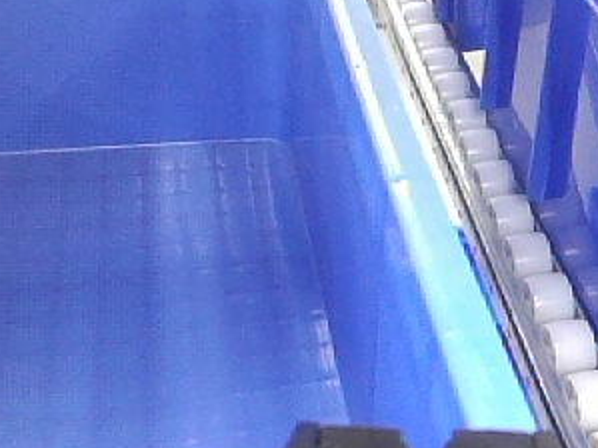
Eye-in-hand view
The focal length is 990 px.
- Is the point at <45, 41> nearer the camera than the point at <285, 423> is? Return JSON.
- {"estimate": false}
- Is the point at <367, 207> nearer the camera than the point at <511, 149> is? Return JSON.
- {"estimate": true}
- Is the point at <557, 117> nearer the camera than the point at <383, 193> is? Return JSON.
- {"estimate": false}
